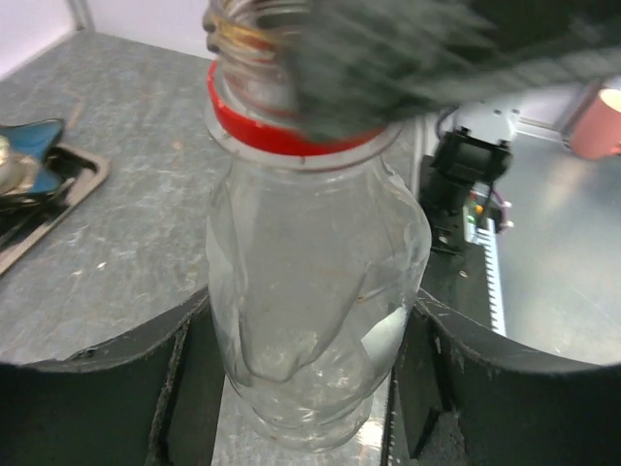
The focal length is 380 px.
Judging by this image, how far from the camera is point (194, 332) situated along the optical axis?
0.325 feet

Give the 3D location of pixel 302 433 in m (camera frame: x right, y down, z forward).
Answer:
(-0.004, 0.057, 0.109)

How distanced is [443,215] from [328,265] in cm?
50.3

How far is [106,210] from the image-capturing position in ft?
1.617

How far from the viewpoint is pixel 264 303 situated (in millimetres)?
84

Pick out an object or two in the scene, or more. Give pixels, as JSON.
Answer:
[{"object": "red ring", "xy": [282, 131]}, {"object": "clear bottle", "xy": [310, 292]}]

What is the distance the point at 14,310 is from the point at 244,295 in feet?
1.438

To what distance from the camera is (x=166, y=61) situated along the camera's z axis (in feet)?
2.407

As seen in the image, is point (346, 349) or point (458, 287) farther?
point (458, 287)

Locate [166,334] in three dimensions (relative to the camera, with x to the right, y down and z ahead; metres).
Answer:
(-0.035, 0.023, 0.088)

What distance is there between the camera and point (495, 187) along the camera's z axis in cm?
61.7

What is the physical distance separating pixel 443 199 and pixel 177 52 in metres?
0.601

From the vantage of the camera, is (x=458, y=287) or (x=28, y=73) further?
(x=28, y=73)

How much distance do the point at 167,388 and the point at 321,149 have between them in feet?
0.196

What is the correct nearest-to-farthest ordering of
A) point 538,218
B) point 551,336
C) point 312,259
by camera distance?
point 312,259 < point 551,336 < point 538,218

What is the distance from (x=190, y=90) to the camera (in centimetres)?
68.4

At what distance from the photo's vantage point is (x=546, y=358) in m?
0.072

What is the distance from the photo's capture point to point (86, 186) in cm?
50.3
